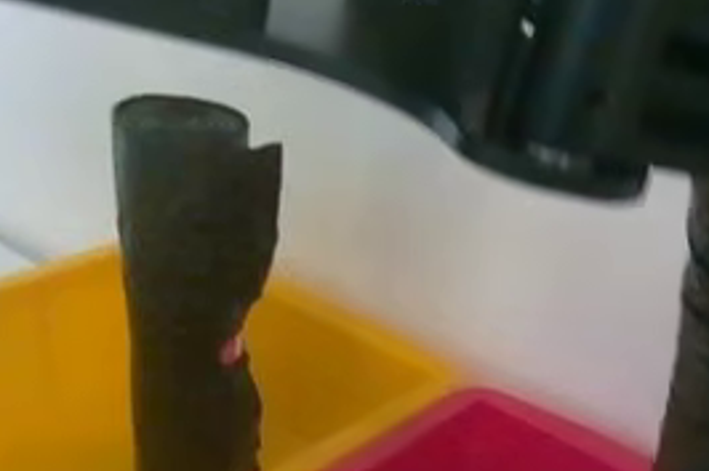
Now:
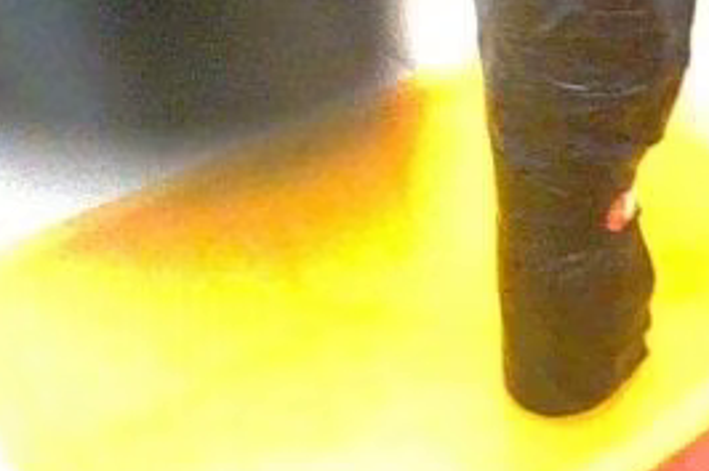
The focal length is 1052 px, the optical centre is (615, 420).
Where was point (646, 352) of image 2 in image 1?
[257, 468]
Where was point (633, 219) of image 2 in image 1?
[241, 359]
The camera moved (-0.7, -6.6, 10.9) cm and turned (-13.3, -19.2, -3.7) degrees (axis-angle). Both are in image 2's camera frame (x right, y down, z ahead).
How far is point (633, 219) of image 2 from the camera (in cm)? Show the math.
Match in image 1: (241, 359)
Lens distortion: small
Without the rotation = (241, 359) rotated by (13.3, 19.2, 3.7) degrees = (614, 102)
Disparity in y = 102 − 219 = -117 px
Pixels from centre = 102 − 420 = -318 px
Depth = (focal length × move down − pixels from centre × move ahead) / disparity = (1052 × (-6.6) − (-318) × 10.9) / (-117) = (-6943.2 − (-3466.2)) / (-117) = -3477 / (-117) = 29.7 cm
